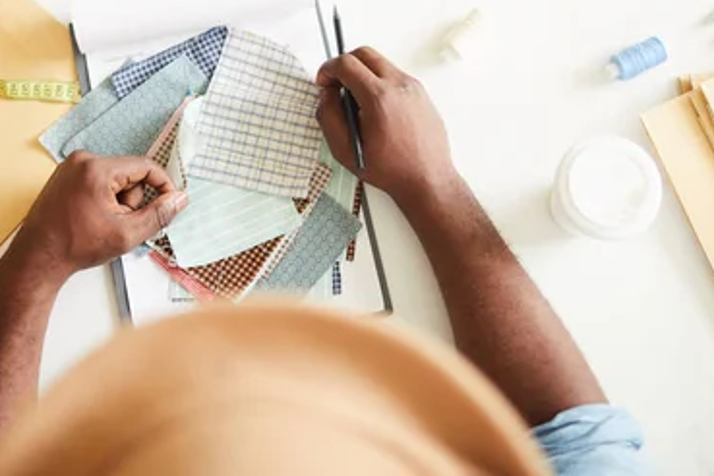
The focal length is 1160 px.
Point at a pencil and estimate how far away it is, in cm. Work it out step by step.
Pixel: (349, 99)
Edge pixels: (335, 6), (360, 169)
Size in the image = √((360 − 335)² + (169 − 6)²) = 165 px
Real size ≈ 14.7 cm
Distance from the camera = focal length × real size ÷ size in the image = 1160 × 14.7 ÷ 165 = 103.3 cm
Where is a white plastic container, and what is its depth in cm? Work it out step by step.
Pixel: (606, 190)
Edge pixels: (552, 204), (658, 177)
Size in the image = √((658 − 552)² + (204 − 177)²) = 109 px
Real size ≈ 9.4 cm
Distance from the camera = focal length × real size ÷ size in the image = 1160 × 9.4 ÷ 109 = 100.0 cm
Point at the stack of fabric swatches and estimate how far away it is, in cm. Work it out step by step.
Pixel: (227, 163)
Edge pixels: (134, 62), (339, 291)
Size in the image = √((339 − 134)² + (291 − 62)²) = 307 px
Real size ≈ 28.0 cm
Distance from the camera = focal length × real size ÷ size in the image = 1160 × 28.0 ÷ 307 = 105.8 cm
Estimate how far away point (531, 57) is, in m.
1.075
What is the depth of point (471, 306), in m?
0.966
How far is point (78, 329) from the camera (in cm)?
103.0
